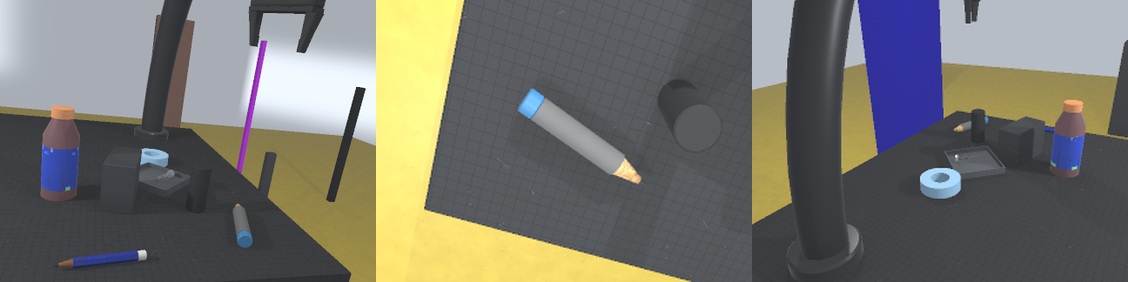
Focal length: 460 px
**Question:** Estimate depth: the marker near (577, 137). (in centimeters) A rough figure will do. Format: JSON
**Answer:** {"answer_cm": 34}

**Question:** How far away does point (620, 41) sit from the point where this was shot (centimeters)? A rough figure will do. Format: JSON
**Answer:** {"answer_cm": 33}

**Question:** Please determine how far apart point (413, 120) and the marker near (577, 137) are. (in centimeters) A rough figure will do. Format: JSON
**Answer:** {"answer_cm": 95}

**Question:** I want to know how far point (620, 41) is from point (653, 150). (in centimeters) A rough figure will do. Format: JSON
**Answer:** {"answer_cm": 9}

**Question:** Looking at this photo, is point (459, 176) farther from the camera than point (413, 120)? Format: JSON
**Answer:** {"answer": false}

**Question:** is the camera less than 80 centimetres away from point (653, 150)
Format: JSON
**Answer:** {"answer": true}

